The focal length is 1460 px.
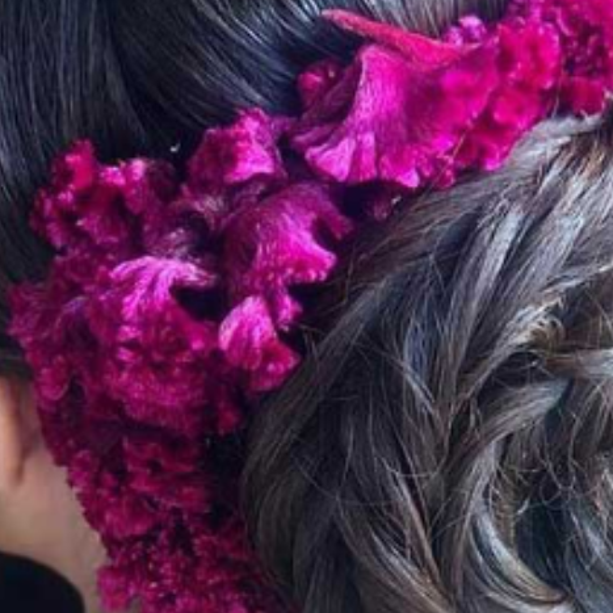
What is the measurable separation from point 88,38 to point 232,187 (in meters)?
0.10

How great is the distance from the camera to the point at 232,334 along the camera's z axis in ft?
1.44

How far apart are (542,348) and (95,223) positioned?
15cm

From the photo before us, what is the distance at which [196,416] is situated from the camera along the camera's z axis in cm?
46

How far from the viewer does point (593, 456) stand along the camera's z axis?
0.42 m

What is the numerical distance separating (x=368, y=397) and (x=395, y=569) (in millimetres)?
52

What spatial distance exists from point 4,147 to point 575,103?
215mm

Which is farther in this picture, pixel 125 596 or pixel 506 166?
pixel 125 596

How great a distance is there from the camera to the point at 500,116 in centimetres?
43

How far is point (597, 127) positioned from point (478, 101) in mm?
45

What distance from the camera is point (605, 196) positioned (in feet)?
1.41

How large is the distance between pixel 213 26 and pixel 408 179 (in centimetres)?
10

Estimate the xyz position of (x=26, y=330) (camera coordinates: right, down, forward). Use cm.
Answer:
(-9, 1, 50)

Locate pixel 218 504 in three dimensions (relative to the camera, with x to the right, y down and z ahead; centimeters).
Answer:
(-3, 7, 49)

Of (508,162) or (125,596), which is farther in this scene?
(125,596)

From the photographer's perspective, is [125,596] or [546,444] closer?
[546,444]

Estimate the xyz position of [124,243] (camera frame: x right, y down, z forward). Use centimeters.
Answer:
(-6, -2, 47)

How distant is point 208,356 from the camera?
0.45m

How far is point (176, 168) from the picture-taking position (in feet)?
1.60

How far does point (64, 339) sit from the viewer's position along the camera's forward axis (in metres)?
0.48

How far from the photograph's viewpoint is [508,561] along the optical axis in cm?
43
